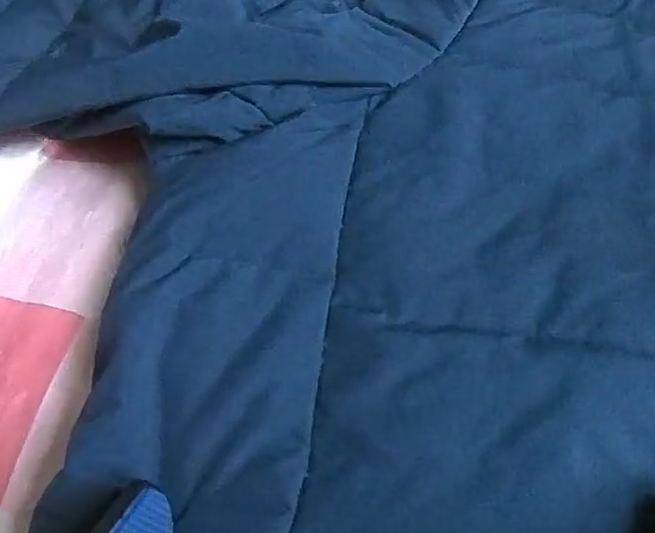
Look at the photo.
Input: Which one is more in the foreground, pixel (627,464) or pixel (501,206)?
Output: Pixel (627,464)
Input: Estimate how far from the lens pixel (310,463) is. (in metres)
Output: Around 0.108 m
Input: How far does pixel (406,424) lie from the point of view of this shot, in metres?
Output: Around 0.112 m
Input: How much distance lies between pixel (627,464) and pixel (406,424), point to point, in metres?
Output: Around 0.044 m
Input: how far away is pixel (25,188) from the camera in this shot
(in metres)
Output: Around 0.170 m
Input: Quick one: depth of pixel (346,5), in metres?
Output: Around 0.193 m
